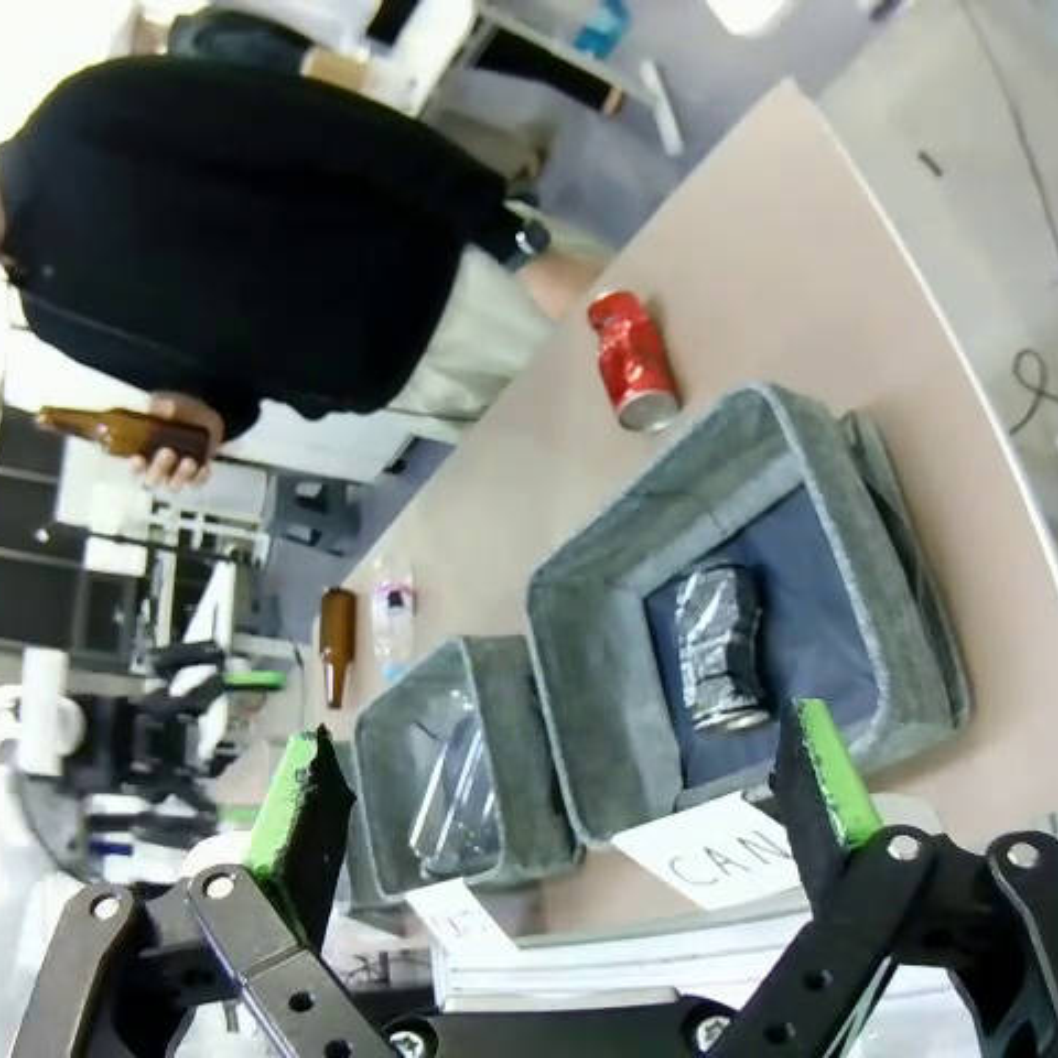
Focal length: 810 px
distance the brown bottle at (340, 605) and the red can at (633, 362) Answer: About 29.7 in.
Compute the depth of the grey basket at (486, 666) in camera coordinates. Answer: About 27.4 in.
Give me the width of the red can at (633, 362), please. Answer: About 2.3 in.
